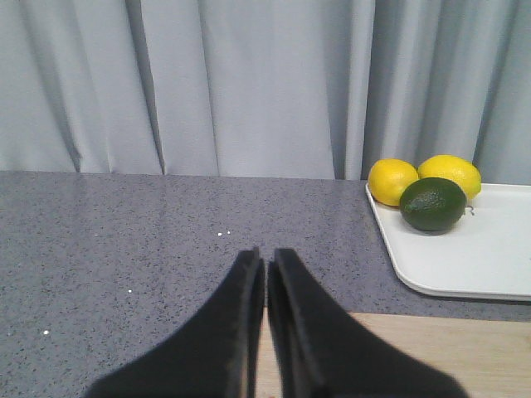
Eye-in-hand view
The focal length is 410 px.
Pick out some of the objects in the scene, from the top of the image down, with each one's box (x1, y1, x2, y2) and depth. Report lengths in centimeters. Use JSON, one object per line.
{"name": "gray curtain", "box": [0, 0, 531, 184], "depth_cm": 60.5}
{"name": "yellow lemon", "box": [418, 154, 481, 200], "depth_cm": 54.9}
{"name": "yellow lemon", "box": [368, 158, 419, 206], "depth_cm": 55.0}
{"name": "dark green avocado", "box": [399, 177, 466, 231], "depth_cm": 47.8}
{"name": "white tray", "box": [366, 184, 531, 301], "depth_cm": 46.4}
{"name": "wooden board", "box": [256, 313, 531, 398], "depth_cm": 31.3}

